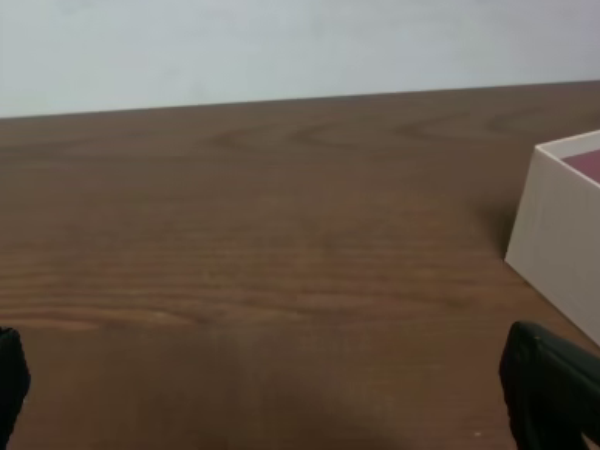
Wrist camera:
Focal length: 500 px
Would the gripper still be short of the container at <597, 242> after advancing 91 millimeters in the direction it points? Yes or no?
Yes.

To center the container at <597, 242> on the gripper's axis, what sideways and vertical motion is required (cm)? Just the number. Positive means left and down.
-19.1, 8.3

